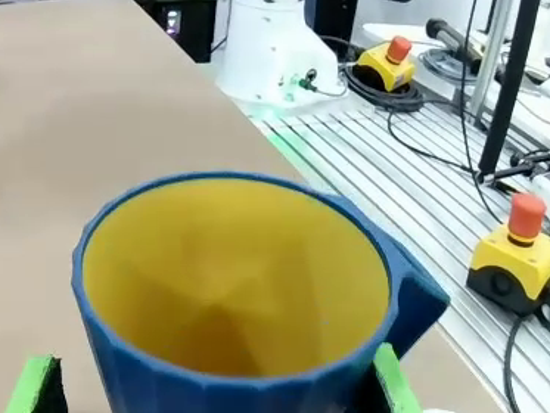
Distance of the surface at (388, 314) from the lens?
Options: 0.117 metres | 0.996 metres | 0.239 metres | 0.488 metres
0.117 metres
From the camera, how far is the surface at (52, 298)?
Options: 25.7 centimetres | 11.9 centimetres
25.7 centimetres
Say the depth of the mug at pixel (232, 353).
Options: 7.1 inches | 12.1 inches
7.1 inches
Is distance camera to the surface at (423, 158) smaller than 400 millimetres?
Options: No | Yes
No
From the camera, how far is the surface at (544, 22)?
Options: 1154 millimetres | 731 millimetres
1154 millimetres
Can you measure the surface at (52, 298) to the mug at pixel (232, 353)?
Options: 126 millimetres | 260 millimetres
126 millimetres
